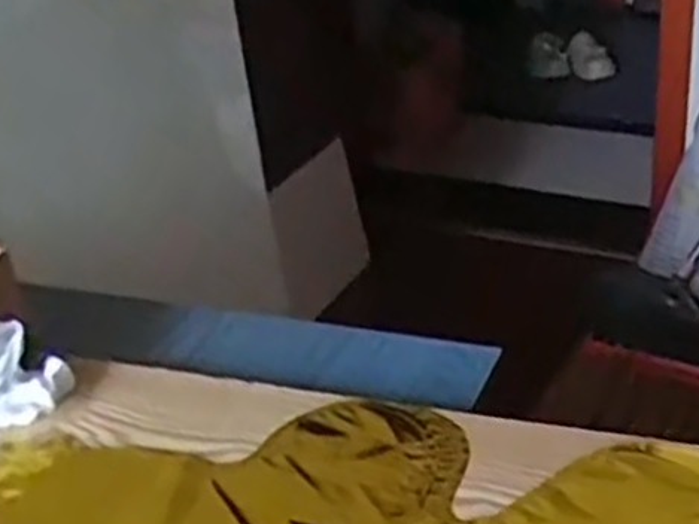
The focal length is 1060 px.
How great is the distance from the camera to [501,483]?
539 millimetres

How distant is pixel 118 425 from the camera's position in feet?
2.061

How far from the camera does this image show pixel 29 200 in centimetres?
168.6

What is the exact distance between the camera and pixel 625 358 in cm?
105.3

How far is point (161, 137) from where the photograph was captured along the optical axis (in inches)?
68.54

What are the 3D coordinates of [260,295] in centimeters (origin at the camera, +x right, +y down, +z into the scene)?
(-14.0, 6.1, 185.7)

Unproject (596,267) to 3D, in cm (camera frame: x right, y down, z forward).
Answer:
(49.0, 0.9, 205.9)

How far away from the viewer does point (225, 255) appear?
5.988 feet

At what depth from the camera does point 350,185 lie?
2201 mm

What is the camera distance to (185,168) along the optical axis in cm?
176.7

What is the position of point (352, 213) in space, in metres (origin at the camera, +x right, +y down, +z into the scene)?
(0.017, -0.093, 2.204)

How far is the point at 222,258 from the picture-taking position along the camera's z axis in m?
1.824

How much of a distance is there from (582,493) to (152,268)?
52.18 inches

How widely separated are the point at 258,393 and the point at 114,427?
0.080 meters
